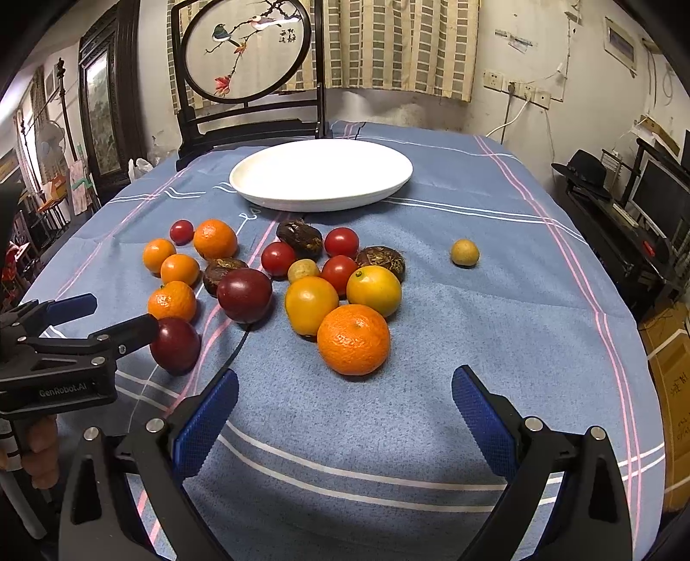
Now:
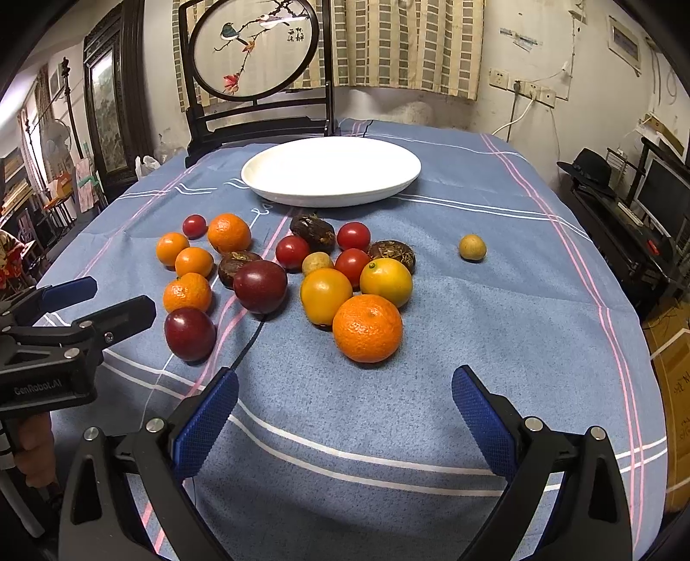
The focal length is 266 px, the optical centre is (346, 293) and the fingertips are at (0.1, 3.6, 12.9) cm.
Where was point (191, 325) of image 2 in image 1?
[175, 335]
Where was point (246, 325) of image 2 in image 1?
[231, 335]
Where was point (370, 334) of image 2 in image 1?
[355, 347]
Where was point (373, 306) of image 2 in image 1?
[359, 317]
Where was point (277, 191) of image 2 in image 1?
[264, 196]
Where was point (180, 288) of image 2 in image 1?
[164, 297]
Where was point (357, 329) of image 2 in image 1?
[342, 341]
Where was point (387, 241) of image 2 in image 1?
[376, 247]
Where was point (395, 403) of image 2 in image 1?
[382, 417]
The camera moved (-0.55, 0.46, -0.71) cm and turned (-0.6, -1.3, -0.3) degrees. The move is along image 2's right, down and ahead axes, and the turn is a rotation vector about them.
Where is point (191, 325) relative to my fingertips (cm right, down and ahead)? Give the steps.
In image 1: (175, 335)
Lens distortion: too large to triangulate
Depth by eye ≈ 15.6 cm
Right of the camera ≈ -10.4 cm
Down from the camera ≈ 2.1 cm
Offset = (right, down, depth) − fingertips = (-10.4, 2.1, 15.6) − (0.1, 3.6, 12.9) = (-10.5, -1.5, 2.7) cm
Between the fingers? no
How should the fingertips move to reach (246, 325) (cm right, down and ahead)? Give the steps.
In image 1: (231, 335)
Lens distortion: small
Corrected for the turn = (231, 335) rotated by (0.6, 1.3, 0.3) degrees = (238, 331)
Shift in x = 238 − 246 = -8 px, too small to triangulate
Depth by eye ≈ 19.3 cm
Right of the camera ≈ -7.7 cm
Down from the camera ≈ 2.4 cm
Offset = (right, down, depth) − fingertips = (-7.7, 2.4, 19.3) − (0.1, 3.6, 12.9) = (-7.8, -1.2, 6.4) cm
Between the fingers? no
